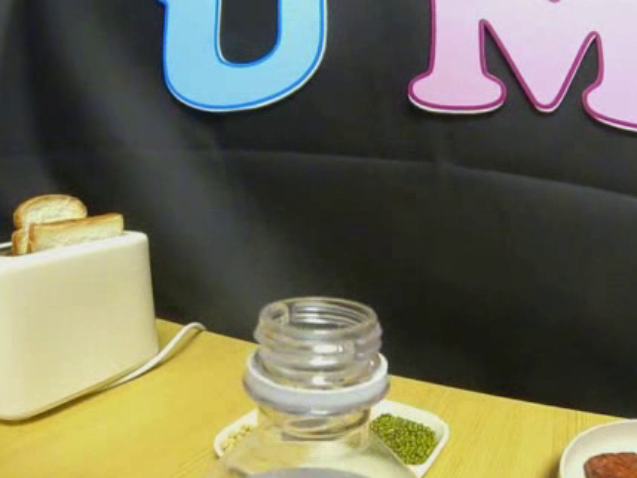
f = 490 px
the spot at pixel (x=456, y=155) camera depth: 20.9 in
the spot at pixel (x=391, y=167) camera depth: 22.3 in
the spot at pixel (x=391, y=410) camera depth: 14.2 in
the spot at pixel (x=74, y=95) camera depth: 31.3 in
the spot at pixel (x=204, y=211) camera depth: 27.2 in
